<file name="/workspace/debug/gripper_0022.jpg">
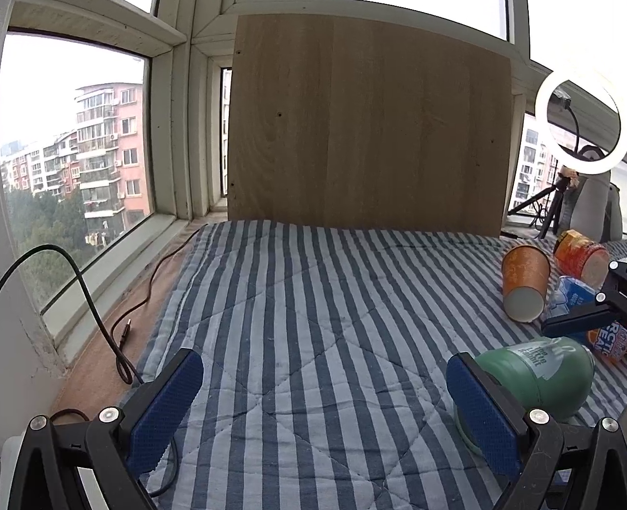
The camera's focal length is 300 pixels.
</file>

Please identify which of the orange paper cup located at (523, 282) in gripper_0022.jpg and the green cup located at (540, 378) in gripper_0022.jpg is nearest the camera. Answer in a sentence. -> Of the green cup located at (540, 378) in gripper_0022.jpg and the orange paper cup located at (523, 282) in gripper_0022.jpg, the one nearer the lens is the green cup.
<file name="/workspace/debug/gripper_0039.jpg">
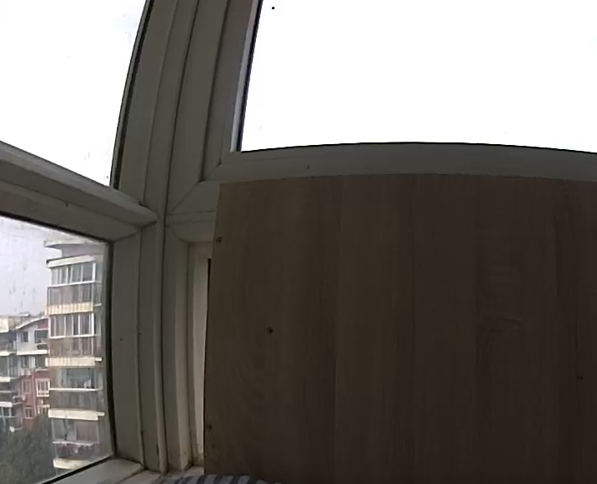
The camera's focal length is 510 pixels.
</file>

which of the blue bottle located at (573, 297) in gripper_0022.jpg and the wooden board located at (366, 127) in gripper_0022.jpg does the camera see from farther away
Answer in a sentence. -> Of the pair the blue bottle located at (573, 297) in gripper_0022.jpg and the wooden board located at (366, 127) in gripper_0022.jpg, the one farther out is the wooden board.
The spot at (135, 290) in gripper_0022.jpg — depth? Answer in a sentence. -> Looking through the camera, the spot at (135, 290) in gripper_0022.jpg is about 12.9 inches away.
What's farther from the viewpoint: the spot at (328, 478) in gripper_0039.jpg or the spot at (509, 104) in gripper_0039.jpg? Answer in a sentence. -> Of the spot at (328, 478) in gripper_0039.jpg and the spot at (509, 104) in gripper_0039.jpg, the more distant from the viewpoint is the spot at (509, 104) in gripper_0039.jpg.
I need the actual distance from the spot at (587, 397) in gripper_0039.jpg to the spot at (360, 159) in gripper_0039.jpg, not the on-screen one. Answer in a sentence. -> As the crow flies, the spot at (587, 397) in gripper_0039.jpg to the spot at (360, 159) in gripper_0039.jpg is 16.9 inches.
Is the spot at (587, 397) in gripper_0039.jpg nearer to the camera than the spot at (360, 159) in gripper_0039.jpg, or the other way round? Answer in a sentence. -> Comparing the spot at (360, 159) in gripper_0039.jpg with the spot at (587, 397) in gripper_0039.jpg, the nearer to the camera is the spot at (587, 397) in gripper_0039.jpg.
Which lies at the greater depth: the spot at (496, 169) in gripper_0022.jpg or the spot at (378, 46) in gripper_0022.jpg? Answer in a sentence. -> Measured from the camera, the farther of the spot at (496, 169) in gripper_0022.jpg and the spot at (378, 46) in gripper_0022.jpg is the spot at (496, 169) in gripper_0022.jpg.
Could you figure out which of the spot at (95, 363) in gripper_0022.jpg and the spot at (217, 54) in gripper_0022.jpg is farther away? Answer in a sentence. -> Comparing how far the spot at (95, 363) in gripper_0022.jpg and the spot at (217, 54) in gripper_0022.jpg are from the camera, the farther is the spot at (217, 54) in gripper_0022.jpg.
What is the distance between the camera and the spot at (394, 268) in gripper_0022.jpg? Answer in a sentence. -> Relative to the camera, the spot at (394, 268) in gripper_0022.jpg sits at a depth of 15.2 inches.
